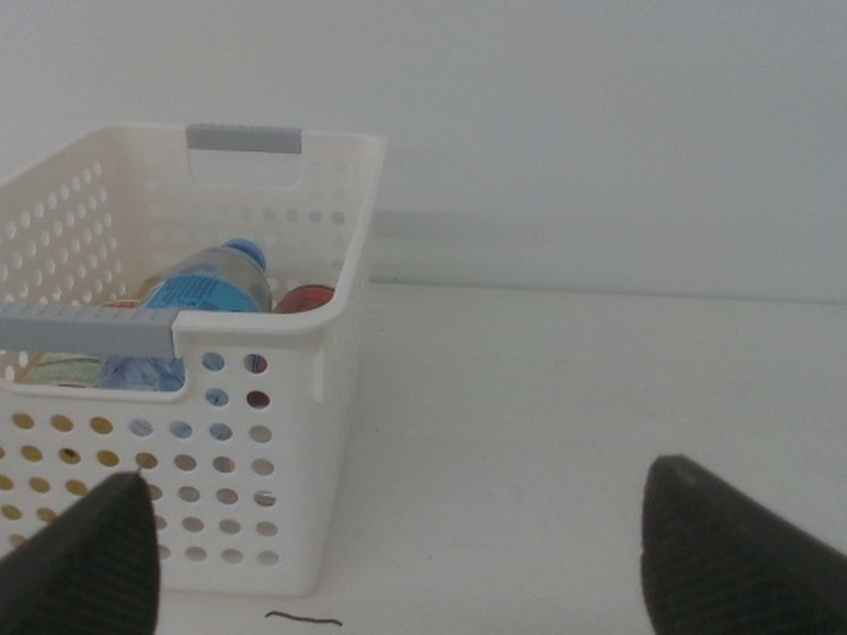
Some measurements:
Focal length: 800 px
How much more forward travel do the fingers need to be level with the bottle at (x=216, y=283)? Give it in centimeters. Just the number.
26.6
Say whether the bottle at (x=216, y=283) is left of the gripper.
yep
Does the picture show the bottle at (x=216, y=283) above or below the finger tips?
above
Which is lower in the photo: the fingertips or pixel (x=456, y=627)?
pixel (x=456, y=627)
